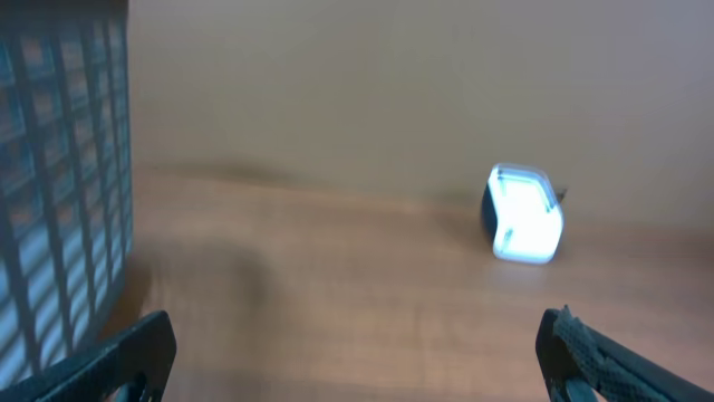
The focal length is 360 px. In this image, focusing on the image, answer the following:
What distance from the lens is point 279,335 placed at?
33.7 centimetres

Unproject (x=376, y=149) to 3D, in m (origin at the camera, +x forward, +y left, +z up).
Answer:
(0.619, -0.032, 0.090)

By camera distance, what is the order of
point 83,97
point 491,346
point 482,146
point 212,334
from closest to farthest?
point 83,97 < point 212,334 < point 491,346 < point 482,146

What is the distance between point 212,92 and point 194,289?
346 millimetres

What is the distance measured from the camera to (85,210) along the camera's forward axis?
24.0 cm

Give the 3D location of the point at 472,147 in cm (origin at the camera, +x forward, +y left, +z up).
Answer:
(61.6, -19.5, 9.2)

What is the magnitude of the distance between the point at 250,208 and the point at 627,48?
0.620 metres

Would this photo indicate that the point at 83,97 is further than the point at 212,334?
No

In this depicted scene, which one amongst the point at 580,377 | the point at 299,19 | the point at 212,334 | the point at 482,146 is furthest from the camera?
the point at 482,146

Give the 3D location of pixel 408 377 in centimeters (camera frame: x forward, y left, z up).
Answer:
(31.4, -4.4, -15.3)

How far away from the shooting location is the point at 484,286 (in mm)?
446

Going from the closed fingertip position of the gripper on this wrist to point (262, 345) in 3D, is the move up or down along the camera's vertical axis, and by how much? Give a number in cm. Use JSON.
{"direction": "down", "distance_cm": 9.5}

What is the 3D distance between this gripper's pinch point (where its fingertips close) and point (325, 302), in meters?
0.301

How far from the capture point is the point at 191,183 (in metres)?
0.599

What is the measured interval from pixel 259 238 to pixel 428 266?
0.225m

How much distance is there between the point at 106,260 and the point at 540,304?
1.474 feet

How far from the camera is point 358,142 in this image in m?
0.614

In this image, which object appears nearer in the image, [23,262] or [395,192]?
[23,262]

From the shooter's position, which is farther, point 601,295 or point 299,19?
point 299,19

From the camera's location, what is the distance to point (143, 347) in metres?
0.082

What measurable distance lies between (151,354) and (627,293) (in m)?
0.566

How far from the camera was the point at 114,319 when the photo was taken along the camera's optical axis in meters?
0.327

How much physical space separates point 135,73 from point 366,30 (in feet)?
1.223

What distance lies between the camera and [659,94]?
570 millimetres

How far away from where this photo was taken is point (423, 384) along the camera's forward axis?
1.012ft

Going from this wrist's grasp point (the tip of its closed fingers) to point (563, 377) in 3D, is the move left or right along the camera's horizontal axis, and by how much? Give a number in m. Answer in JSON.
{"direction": "right", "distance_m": 0.049}

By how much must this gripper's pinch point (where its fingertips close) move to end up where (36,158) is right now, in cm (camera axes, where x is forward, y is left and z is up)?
(8.4, 16.0, 5.6)
